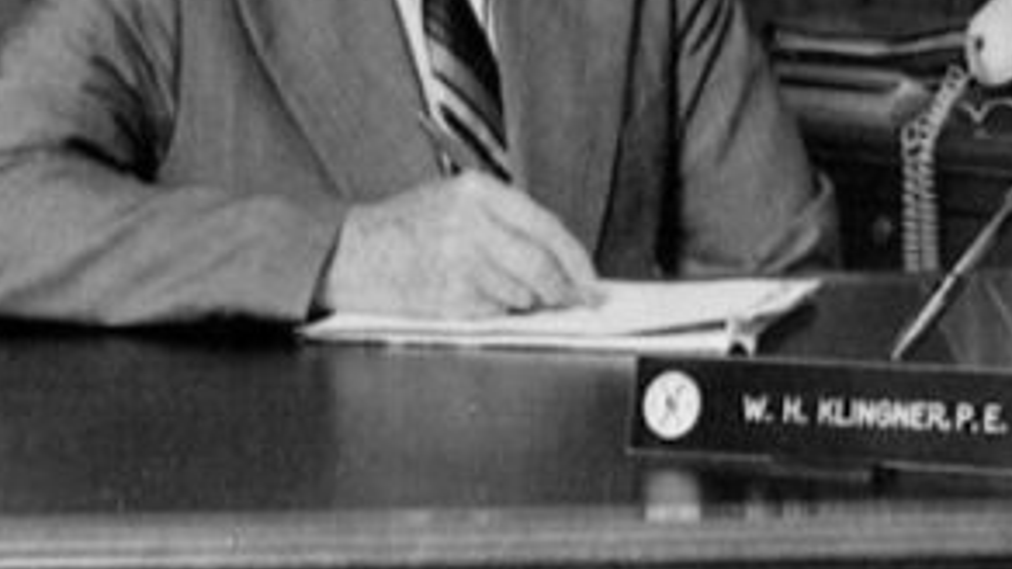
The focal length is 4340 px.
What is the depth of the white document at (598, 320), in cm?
303.3
